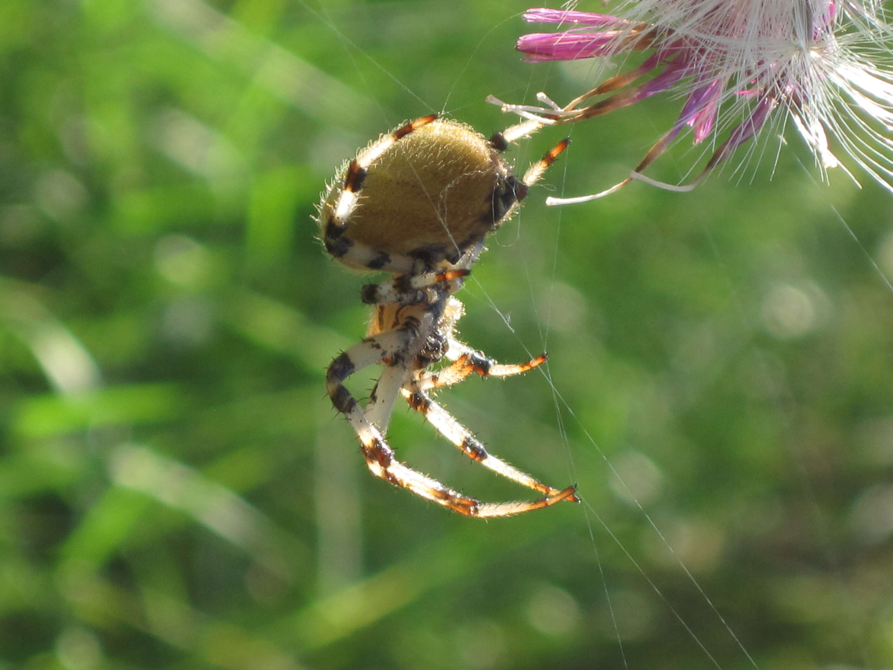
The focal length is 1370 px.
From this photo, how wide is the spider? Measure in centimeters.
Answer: The width of the spider is 1.3 centimeters.
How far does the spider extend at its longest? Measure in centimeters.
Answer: The longest measurement of the spider is around 2.7 centimeters.
